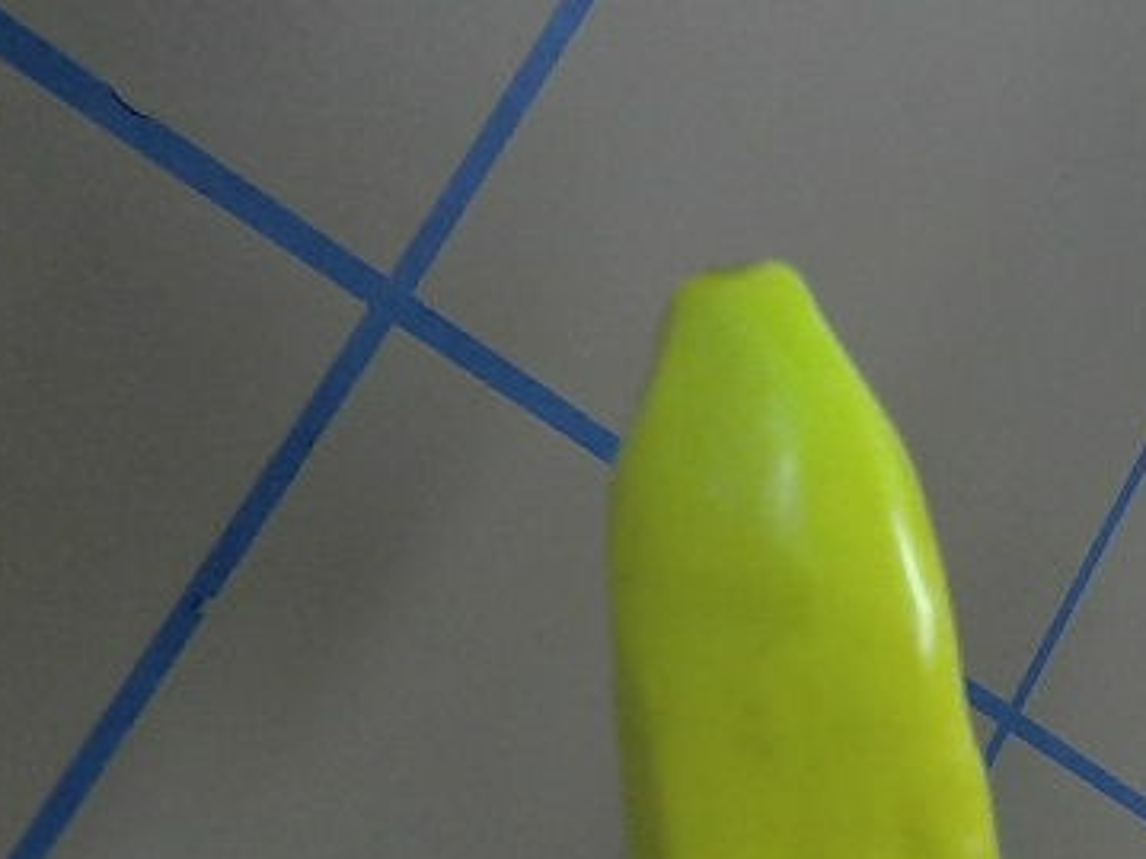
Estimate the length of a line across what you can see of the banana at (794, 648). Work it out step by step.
Actual span ≈ 3.4 cm
Edges: (616, 660), (954, 639)
Span in the image = √((954 - 616)² + (660 - 639)²) = 339 px
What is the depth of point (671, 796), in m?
0.138
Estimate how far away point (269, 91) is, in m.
0.416
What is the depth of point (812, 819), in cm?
13.5
